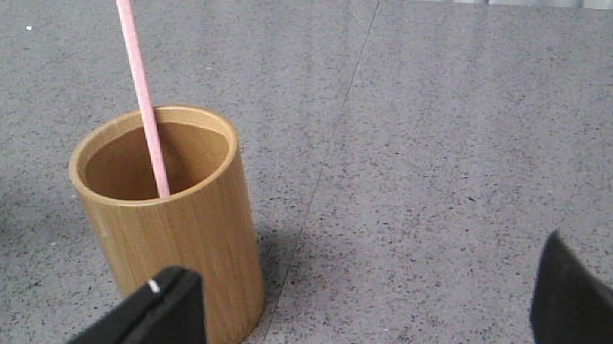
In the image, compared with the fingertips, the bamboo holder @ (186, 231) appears higher.
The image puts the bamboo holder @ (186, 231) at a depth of 27.6 cm.
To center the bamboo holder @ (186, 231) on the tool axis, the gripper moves 8.5 cm left and 6.4 cm down.
